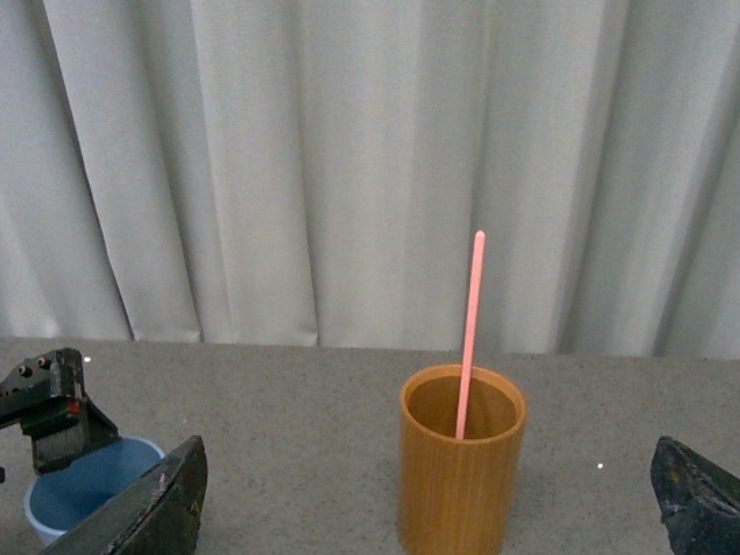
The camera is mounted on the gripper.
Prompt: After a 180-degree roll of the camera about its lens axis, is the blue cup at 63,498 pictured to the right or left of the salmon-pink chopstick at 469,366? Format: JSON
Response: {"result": "right"}

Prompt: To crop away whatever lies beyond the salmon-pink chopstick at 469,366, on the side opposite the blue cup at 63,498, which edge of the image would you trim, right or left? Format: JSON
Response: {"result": "right"}

